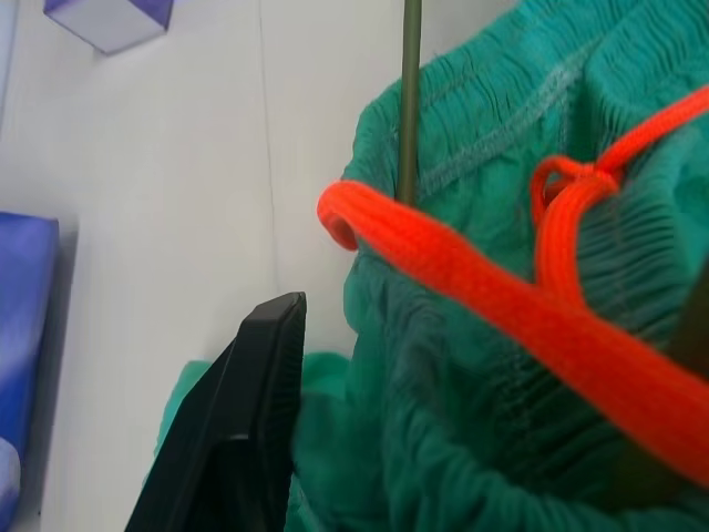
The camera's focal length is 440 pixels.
Question: what depth is point (x=463, y=67) at
[m] Answer in a sentence.
Answer: Its depth is about 0.113 metres.

Question: Which has the larger depth value, point (x=353, y=514) or point (x=80, y=80)? Answer in a sentence.
Answer: Point (x=80, y=80) is deeper.

Question: Guess how far point (x=233, y=244) is from the lens. [m] Answer in a sentence.
Answer: The depth is 0.272 metres.

Question: Compute the depth of point (x=257, y=73) in camera coordinates. [m] Tell me briefly.
Answer: Depth: 0.294 metres.

Question: What's the camera's distance to point (x=92, y=308), in m? Tell me briefly.
Answer: 0.335 metres, roughly.

Question: distance camera point (x=513, y=204)
[m] Answer in a sentence.
Answer: The depth is 0.113 metres.

